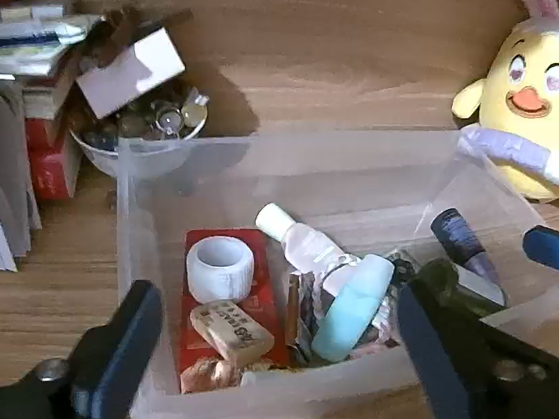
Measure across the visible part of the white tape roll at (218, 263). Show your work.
Physical size ≈ 3.7 cm
Edge pixels: (186, 271), (253, 267)
Size in the image = √((253 − 186)² + (271 − 267)²) = 67 px
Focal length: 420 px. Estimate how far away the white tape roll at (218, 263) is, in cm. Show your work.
Depth = focal length × physical size / size in the image = 420 × 3.7 / 67 = 23.2 cm
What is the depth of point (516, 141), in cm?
32.3
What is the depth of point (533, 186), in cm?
34.0
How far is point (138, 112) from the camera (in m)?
0.29
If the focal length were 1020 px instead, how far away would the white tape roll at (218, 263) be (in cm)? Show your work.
Depth = focal length × physical size / size in the image = 1020 × 3.7 / 67 = 56.3 cm
